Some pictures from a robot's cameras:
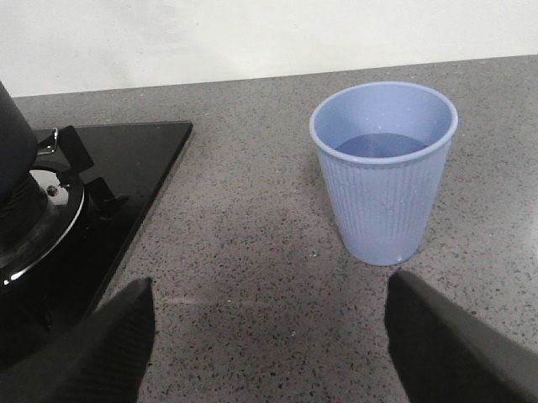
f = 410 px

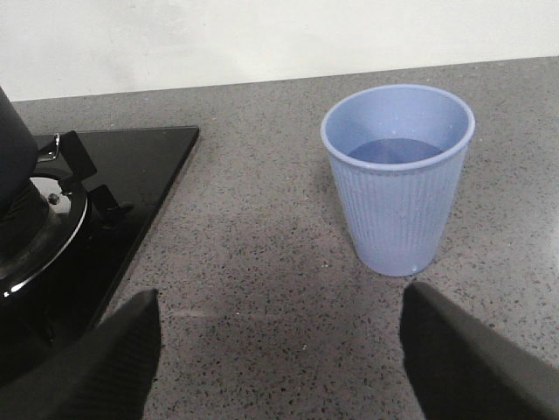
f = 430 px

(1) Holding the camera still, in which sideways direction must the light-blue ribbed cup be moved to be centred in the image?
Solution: left
